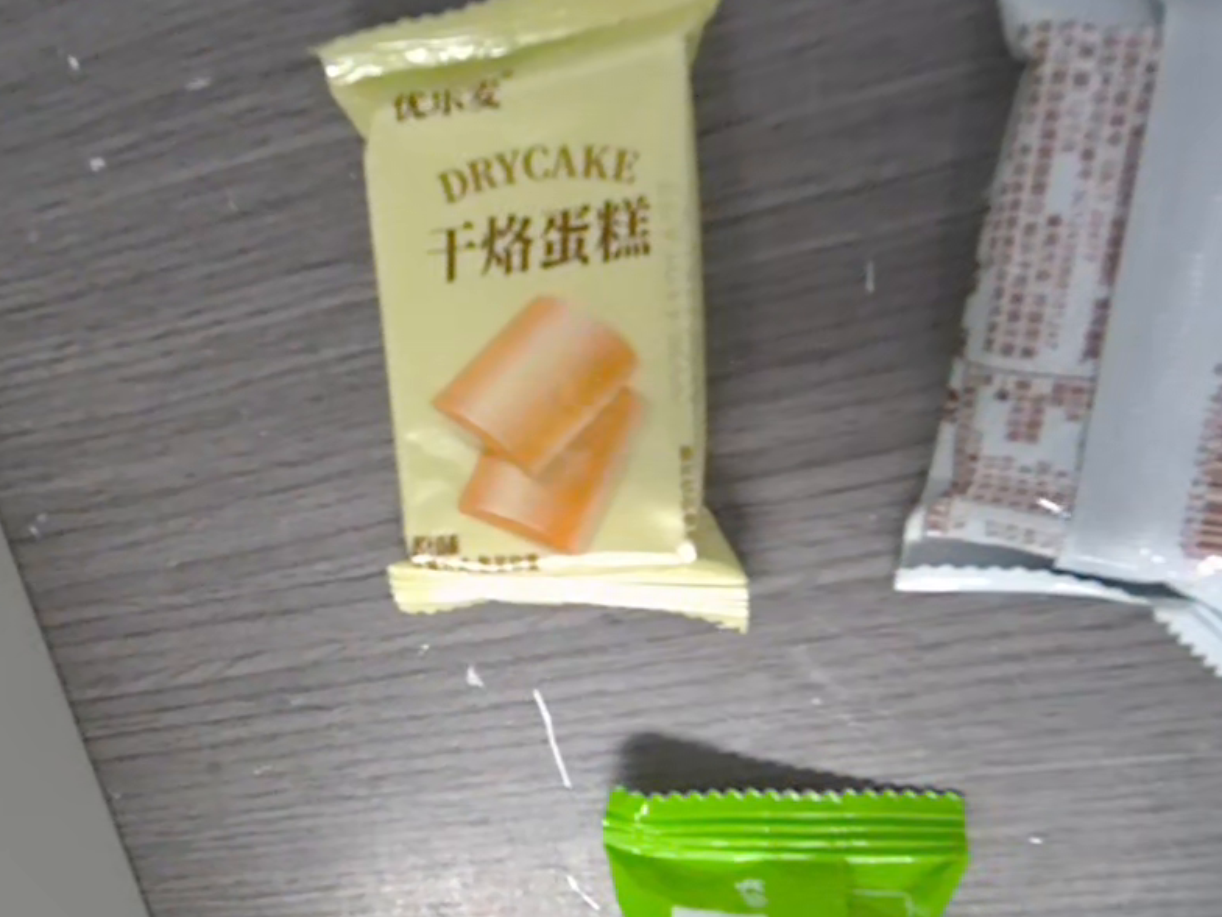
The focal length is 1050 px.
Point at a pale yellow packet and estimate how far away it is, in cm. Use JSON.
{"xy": [526, 114], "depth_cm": 14.0}
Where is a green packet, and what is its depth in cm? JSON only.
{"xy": [784, 894], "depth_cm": 16.2}
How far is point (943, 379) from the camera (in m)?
0.150
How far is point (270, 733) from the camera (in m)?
0.188
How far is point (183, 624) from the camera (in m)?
0.187
